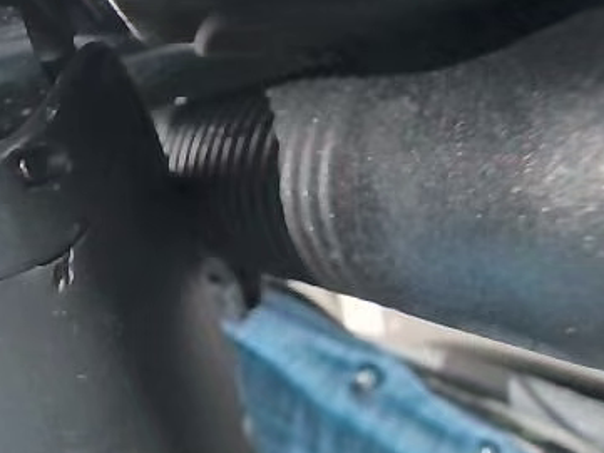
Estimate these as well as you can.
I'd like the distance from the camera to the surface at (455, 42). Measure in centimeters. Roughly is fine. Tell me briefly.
The surface at (455, 42) has a depth from the camera of 6 centimeters.
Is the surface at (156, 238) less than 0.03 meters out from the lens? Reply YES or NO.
NO
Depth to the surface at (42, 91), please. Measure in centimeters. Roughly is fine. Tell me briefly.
Relative to the camera, the surface at (42, 91) sits at a depth of 5 centimeters.
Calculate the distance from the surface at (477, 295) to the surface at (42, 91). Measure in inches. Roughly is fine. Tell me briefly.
Going straight from the surface at (477, 295) to the surface at (42, 91) covers 2 inches.
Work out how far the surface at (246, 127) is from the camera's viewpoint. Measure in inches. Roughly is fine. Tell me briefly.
From the viewpoint of this photo, the surface at (246, 127) is 3 inches away.
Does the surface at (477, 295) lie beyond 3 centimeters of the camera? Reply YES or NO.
YES
